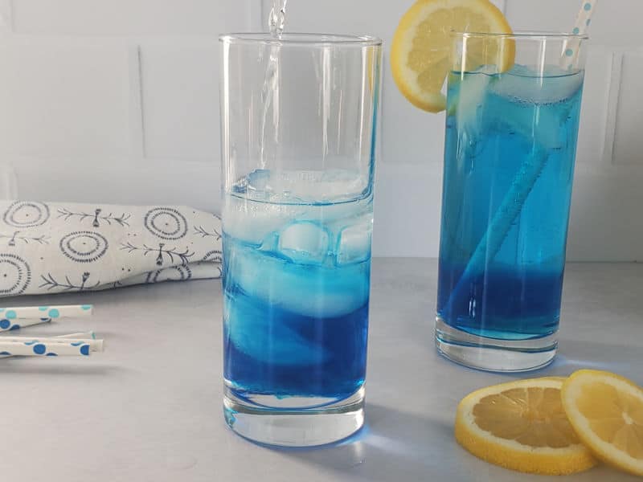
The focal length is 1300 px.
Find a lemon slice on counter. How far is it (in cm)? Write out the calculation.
Location: (522, 428)
Opposite edges: (458, 406), (595, 460)
Apparent span = √((595 − 458)² + (460 − 406)²) = 147 px
True span ≈ 6.0 cm
Distance from the camera = focal length × true span ÷ apparent span = 1300 × 6.0 ÷ 147 = 53.1 cm
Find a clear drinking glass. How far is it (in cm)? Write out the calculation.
Location: (297, 233)
Opposite edges: (291, 445), (301, 34)
Apparent span = √((301 − 291)² + (445 − 34)²) = 411 px
True span ≈ 16.2 cm
Distance from the camera = focal length × true span ÷ apparent span = 1300 × 16.2 ÷ 411 = 51.2 cm
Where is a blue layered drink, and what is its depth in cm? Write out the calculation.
Location: (507, 205)
Opposite edges: (473, 364), (519, 65)
Apparent span = √((519 − 473)² + (364 − 65)²) = 303 px
True span ≈ 13.8 cm
Distance from the camera = focal length × true span ÷ apparent span = 1300 × 13.8 ÷ 303 = 59.2 cm
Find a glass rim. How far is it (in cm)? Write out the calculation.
Location: (301, 38)
Opposite edges: (219, 37), (381, 40)
Apparent span = √((381 − 219)² + (40 − 37)²) = 162 px
True span ≈ 6.2 cm
Distance from the camera = focal length × true span ÷ apparent span = 1300 × 6.2 ÷ 162 = 49.8 cm
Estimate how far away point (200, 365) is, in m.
0.614
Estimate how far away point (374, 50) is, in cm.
50.3
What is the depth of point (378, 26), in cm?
77.9
